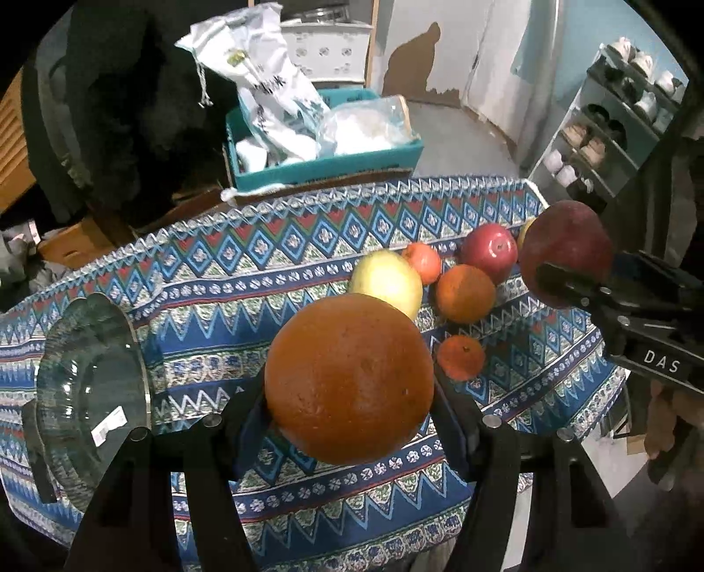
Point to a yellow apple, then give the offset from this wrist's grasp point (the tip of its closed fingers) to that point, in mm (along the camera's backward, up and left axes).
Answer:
(387, 282), offset (-97, 47, -32)

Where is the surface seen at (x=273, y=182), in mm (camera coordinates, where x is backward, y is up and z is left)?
(-394, 183, 122)

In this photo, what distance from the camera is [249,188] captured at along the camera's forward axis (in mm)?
388

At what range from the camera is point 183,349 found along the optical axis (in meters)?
0.21

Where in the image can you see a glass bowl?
(93, 387)

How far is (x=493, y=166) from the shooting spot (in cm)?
109.1

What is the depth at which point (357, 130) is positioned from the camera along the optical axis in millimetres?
434

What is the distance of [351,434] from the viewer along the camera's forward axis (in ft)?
0.24

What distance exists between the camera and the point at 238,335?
23.9cm

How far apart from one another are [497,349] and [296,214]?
0.28 metres

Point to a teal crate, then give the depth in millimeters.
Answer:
[326, 172], 416 millimeters

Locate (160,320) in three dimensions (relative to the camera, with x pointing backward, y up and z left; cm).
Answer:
(-21.8, -2.4, 18.6)

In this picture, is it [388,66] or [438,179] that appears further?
[388,66]

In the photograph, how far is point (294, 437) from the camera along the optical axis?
7.8 cm

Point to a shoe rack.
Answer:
(616, 123)

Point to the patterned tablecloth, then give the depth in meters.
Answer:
(247,264), 0.271 meters

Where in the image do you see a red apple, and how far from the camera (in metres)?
(491, 251), 0.271 metres

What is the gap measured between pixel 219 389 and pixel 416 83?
5.824 ft

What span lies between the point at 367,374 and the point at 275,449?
169 millimetres

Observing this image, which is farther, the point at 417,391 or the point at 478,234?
the point at 478,234

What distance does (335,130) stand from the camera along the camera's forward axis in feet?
1.40

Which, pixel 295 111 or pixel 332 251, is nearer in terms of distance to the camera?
pixel 332 251

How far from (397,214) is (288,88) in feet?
1.22
